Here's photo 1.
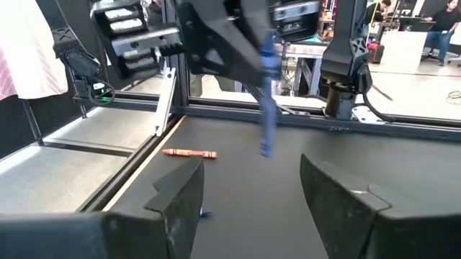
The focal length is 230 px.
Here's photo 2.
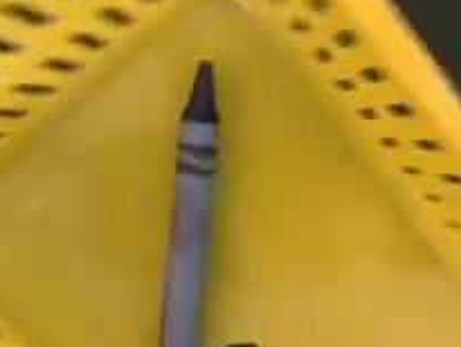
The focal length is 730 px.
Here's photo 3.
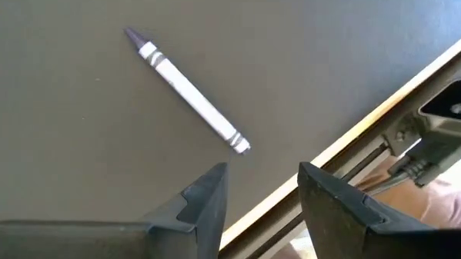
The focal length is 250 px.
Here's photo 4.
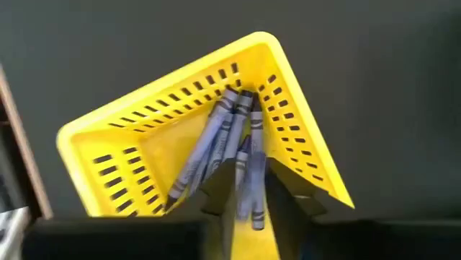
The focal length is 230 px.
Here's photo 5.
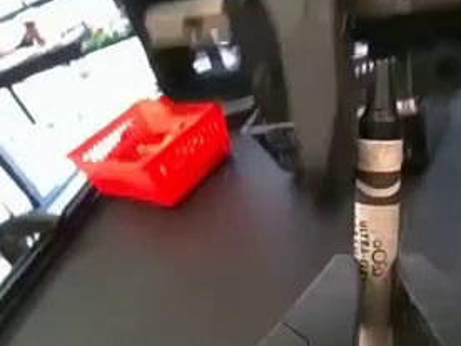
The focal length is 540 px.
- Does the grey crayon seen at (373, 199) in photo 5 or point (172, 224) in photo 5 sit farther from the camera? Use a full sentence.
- Depth comparison of the grey crayon seen at (373, 199) in photo 5 and point (172, 224) in photo 5: the farther is point (172, 224) in photo 5.
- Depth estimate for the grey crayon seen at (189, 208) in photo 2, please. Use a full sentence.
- The z-distance from the camera to the grey crayon seen at (189, 208) in photo 2 is 16.1 cm.
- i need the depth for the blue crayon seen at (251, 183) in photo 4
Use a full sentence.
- The distance from the camera to the blue crayon seen at (251, 183) in photo 4 comes out to 15.1 cm.
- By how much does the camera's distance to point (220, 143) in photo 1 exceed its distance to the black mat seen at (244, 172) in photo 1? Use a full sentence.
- Taking the black mat seen at (244, 172) in photo 1 as the reference, point (220, 143) in photo 1 is farther away by 7.7 cm.
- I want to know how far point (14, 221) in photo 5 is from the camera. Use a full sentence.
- Along the camera's viewing axis, point (14, 221) in photo 5 is 56.2 cm out.
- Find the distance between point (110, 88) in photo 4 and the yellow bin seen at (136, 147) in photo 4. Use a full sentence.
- A straight line from point (110, 88) in photo 4 to the yellow bin seen at (136, 147) in photo 4 would be 5.0 cm long.
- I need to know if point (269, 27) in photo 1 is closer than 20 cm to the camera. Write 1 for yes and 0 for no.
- 1
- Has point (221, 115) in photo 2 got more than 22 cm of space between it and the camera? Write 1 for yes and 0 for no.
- 0
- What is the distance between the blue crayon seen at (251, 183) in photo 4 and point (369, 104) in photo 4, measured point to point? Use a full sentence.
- From the blue crayon seen at (251, 183) in photo 4 to point (369, 104) in photo 4 it is 10.0 cm.
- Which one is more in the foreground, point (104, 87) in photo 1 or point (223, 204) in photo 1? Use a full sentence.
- Of point (104, 87) in photo 1 and point (223, 204) in photo 1, nearest the camera position is point (223, 204) in photo 1.
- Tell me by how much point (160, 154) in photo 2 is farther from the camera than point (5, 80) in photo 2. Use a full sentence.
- Relative to the camera, point (160, 154) in photo 2 is deeper than point (5, 80) in photo 2 by 3.1 cm.
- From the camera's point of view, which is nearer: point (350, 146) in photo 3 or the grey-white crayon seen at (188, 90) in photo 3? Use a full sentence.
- Point (350, 146) in photo 3 and the grey-white crayon seen at (188, 90) in photo 3 differ in depth, and the closer of them is the grey-white crayon seen at (188, 90) in photo 3.
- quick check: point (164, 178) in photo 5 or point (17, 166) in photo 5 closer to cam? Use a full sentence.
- Of point (164, 178) in photo 5 and point (17, 166) in photo 5, the lower depth value goes to point (164, 178) in photo 5.
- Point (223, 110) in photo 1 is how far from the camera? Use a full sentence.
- The z-distance from the camera to point (223, 110) in photo 1 is 53.4 cm.
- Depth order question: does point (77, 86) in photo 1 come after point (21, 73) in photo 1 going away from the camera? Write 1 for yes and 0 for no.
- 0
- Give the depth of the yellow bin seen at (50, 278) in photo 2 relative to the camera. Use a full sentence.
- Measured from the camera, the yellow bin seen at (50, 278) in photo 2 is 17.5 cm away.
